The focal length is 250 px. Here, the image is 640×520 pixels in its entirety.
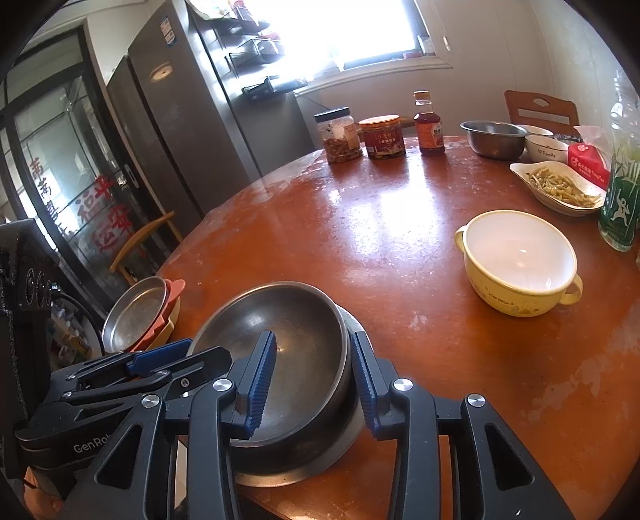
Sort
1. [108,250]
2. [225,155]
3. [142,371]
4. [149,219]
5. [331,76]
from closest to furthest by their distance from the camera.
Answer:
[142,371]
[225,155]
[331,76]
[108,250]
[149,219]

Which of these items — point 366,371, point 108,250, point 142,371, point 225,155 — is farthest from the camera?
point 108,250

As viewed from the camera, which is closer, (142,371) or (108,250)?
(142,371)

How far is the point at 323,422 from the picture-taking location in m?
0.104

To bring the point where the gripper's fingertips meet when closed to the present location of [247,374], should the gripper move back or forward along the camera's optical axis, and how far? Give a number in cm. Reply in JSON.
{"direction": "back", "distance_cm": 4.2}

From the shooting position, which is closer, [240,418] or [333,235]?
[240,418]

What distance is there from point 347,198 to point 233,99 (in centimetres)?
84.0

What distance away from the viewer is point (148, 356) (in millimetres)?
141

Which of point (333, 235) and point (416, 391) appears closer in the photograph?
point (416, 391)

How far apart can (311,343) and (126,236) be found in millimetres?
1761

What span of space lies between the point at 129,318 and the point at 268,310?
0.265m

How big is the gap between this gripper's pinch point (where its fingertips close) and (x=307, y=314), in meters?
0.040

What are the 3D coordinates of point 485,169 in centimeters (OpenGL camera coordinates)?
(31.7, 19.4, -35.1)

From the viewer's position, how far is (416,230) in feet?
0.922

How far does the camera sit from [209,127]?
83.5cm

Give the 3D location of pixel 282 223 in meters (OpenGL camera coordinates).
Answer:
(-0.056, 0.085, -0.407)

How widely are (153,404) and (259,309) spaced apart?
0.124 m

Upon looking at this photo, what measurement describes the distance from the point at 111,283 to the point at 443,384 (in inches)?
71.84

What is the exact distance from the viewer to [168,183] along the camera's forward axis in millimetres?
1217

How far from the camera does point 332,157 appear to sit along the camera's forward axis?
585 millimetres

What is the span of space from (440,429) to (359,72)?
147.2 cm

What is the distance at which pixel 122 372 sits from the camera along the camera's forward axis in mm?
126

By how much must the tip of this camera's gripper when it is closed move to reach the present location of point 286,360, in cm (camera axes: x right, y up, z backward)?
(-2.2, -2.5, -3.6)

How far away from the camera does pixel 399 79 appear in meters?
0.935

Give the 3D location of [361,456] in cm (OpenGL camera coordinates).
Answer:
(3.0, -11.9, -12.6)

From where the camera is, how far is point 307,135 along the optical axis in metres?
1.316

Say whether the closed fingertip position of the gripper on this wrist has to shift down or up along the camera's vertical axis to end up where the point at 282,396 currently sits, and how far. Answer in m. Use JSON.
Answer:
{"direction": "down", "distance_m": 0.046}
